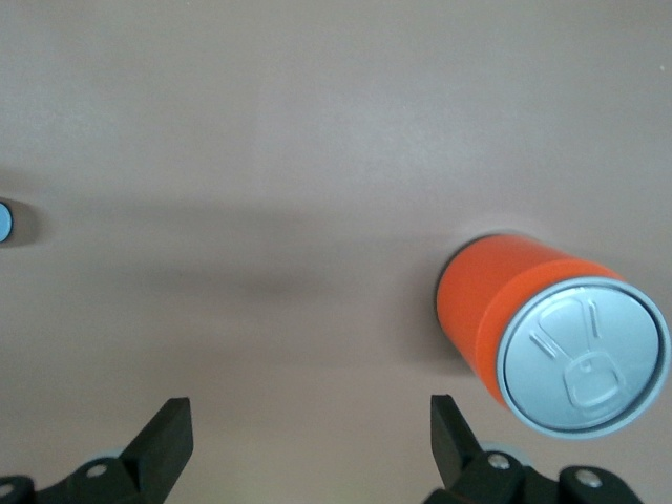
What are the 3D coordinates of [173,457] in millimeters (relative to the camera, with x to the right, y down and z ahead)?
(-57, 70, 138)

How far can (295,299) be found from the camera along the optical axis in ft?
1.913

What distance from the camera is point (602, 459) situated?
64.1cm

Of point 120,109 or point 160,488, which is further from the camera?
point 120,109

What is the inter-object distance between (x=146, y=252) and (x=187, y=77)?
243mm

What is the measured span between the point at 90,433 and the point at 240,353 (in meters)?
0.275

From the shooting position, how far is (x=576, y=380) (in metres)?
0.387

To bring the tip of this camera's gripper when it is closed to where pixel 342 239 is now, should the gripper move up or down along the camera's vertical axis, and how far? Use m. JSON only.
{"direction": "up", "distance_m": 0.079}

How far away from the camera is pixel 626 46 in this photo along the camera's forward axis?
1.699 ft

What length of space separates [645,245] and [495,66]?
1.079 ft

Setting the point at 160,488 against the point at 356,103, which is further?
the point at 356,103

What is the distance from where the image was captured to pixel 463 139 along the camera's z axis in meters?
0.540

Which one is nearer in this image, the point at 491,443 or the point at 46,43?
the point at 46,43

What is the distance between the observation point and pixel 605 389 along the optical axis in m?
0.390

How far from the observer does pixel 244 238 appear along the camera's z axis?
0.565 m

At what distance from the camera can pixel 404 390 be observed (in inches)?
24.09

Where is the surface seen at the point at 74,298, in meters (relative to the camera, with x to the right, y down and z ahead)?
(-0.382, 0.065, 0.582)

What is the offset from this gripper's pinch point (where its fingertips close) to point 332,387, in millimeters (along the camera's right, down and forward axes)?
(1, 142, 447)

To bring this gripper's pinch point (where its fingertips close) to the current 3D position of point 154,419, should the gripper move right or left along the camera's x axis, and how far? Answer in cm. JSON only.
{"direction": "left", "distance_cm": 5.7}

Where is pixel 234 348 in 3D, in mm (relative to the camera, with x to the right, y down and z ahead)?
(-153, 139, 597)

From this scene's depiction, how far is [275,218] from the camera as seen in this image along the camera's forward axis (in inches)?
22.05

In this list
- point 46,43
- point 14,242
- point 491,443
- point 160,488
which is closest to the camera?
point 160,488

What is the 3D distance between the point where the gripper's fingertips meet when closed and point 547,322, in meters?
0.295

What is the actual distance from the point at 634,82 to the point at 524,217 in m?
0.220

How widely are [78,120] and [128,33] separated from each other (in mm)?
131

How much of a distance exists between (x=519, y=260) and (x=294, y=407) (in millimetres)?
390

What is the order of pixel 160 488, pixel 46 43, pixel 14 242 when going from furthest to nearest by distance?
pixel 14 242
pixel 46 43
pixel 160 488
